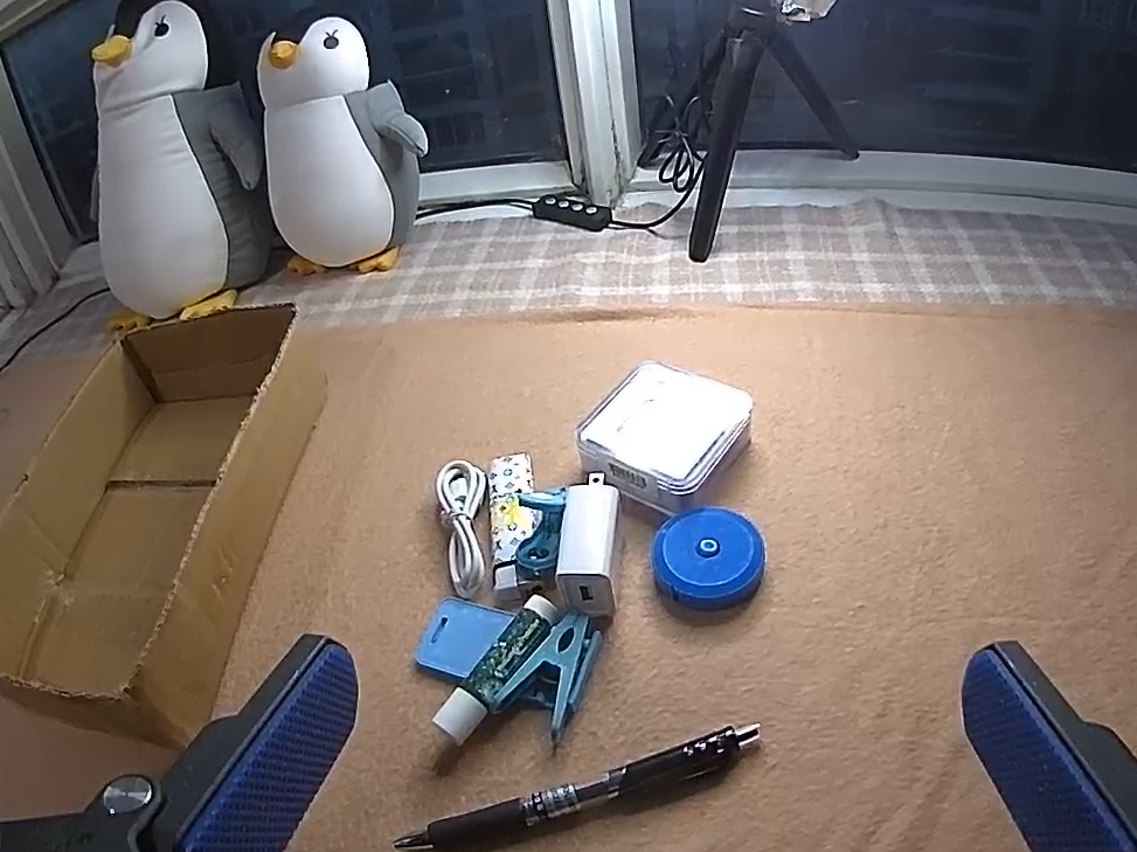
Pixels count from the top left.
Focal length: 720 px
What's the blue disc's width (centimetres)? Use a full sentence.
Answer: The breadth of the blue disc is about 4.9 centimeters.
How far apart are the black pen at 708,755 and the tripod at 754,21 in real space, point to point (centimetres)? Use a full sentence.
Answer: The actual distance between the black pen at 708,755 and the tripod at 754,21 is close to 43.6 centimeters.
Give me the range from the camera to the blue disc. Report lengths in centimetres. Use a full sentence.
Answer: The distance from the camera to the blue disc is 31.1 centimeters.
